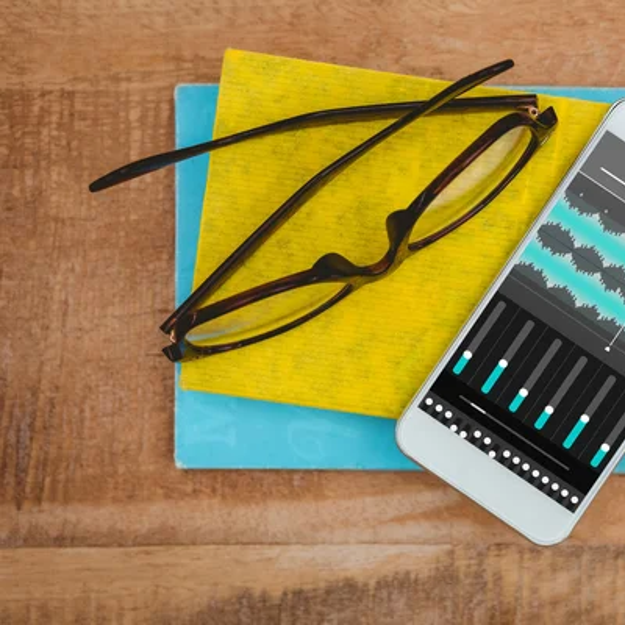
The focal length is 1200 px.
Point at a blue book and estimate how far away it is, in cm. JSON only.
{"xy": [372, 436], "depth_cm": 39.3}
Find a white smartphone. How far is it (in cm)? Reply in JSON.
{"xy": [591, 321], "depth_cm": 38.4}
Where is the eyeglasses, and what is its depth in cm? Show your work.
Location: (402, 224)
Edge pixels: (161, 327), (549, 108)
Apparent size = √((549 − 161)² + (327 − 108)²) = 446 px
Real size ≈ 13.9 cm
Distance from the camera = focal length × real size / apparent size = 1200 × 13.9 / 446 = 37.4 cm
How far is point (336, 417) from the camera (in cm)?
39.3
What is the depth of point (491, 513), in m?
0.392
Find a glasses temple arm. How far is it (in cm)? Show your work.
Location: (300, 122)
Edge pixels: (88, 188), (535, 94)
Apparent size = √((535 − 88)² + (188 − 94)²) = 457 px
Real size ≈ 14.2 cm
Distance from the camera = focal length × real size / apparent size = 1200 × 14.2 / 457 = 37.3 cm
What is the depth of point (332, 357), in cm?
39.1
